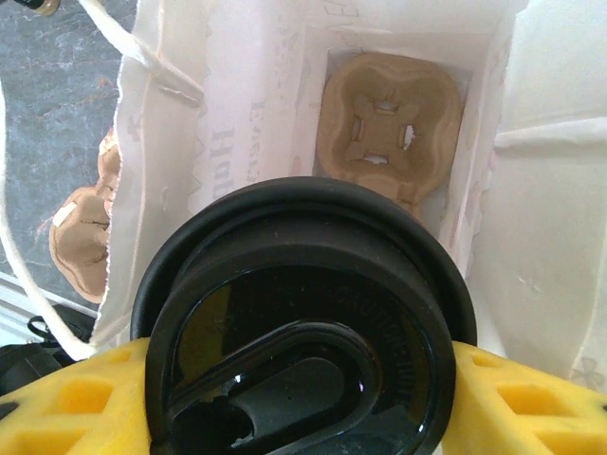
Is it more than 5 cm from the camera to the point at (92, 387)?
Answer:
Yes.
How far back from the lens is the point at (89, 89)? No need to be exact. Tell me briefly.
Answer:
42 cm.
Say the depth of the point at (413, 283). No need to be exact. Tell me briefly.
Answer:
8 cm, roughly.
Which object, the point at (303, 382) or the point at (44, 157), has more distance to the camera? Answer in a sentence.
Answer:
I'd go with the point at (44, 157).
distance from the point at (303, 382) to the point at (12, 120)? No need to be exact. Tell me briefly.
Answer:
Around 56 cm.
Less than 95 cm from the camera: is that where the point at (12, 120) is?
Answer:
Yes.
